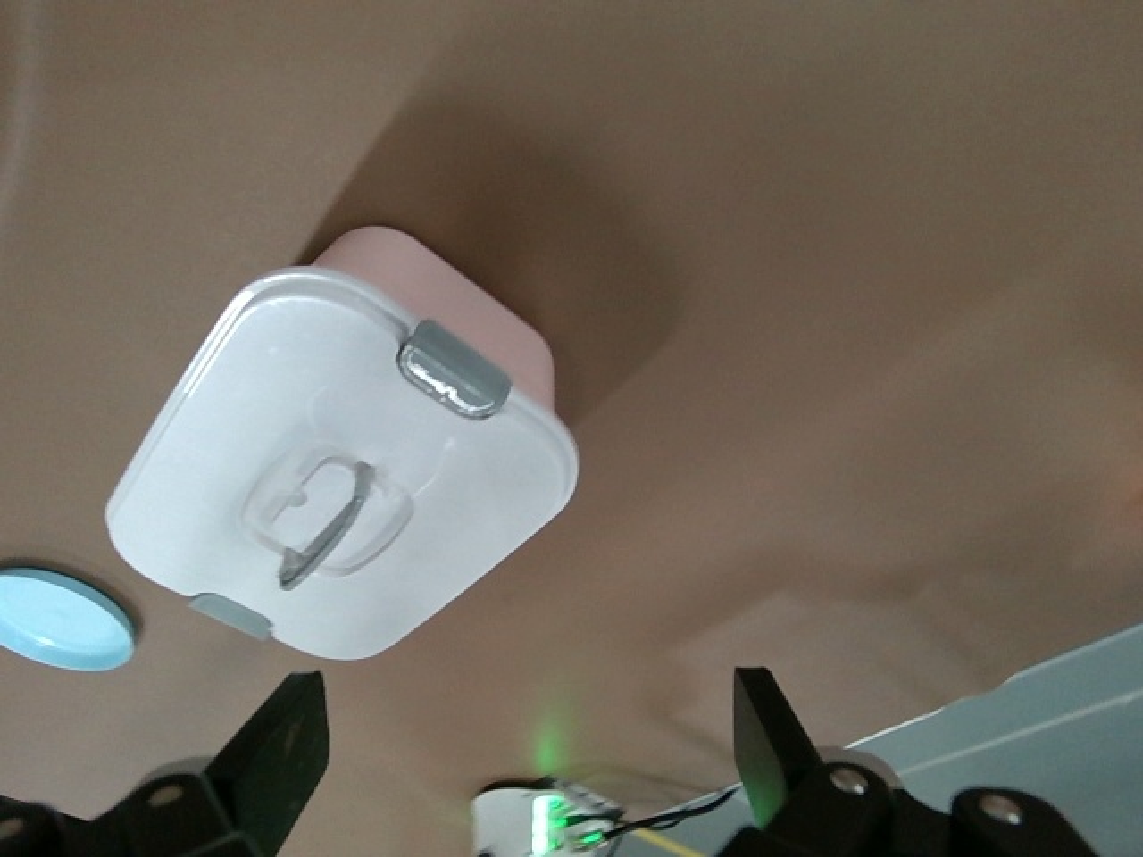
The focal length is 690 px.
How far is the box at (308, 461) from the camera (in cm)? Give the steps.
Physical size ≈ 23.7 cm
Edge pixels: (178, 381), (486, 570)
Size in pixels = √((486 - 178)² + (570 - 381)²) = 361 px
Depth = focal length × physical size / size in pixels = 690 × 23.7 / 361 = 45.3 cm
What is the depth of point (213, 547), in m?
0.502
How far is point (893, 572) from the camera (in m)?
0.711
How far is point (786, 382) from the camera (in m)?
0.575
